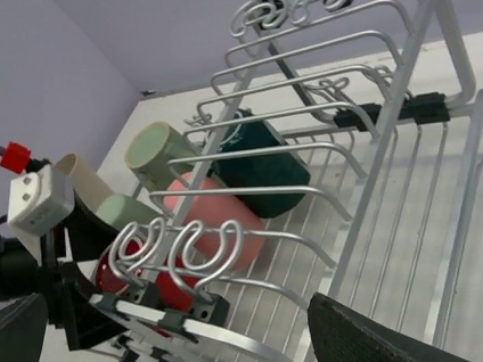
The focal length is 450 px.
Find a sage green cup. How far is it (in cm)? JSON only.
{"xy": [160, 144], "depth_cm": 52.9}
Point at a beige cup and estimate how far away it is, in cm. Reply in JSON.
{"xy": [91, 188], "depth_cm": 75.5}
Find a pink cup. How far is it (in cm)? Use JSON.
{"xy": [214, 211], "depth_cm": 44.3}
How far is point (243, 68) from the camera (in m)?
0.39
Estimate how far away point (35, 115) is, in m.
0.91
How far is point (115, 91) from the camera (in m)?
1.03
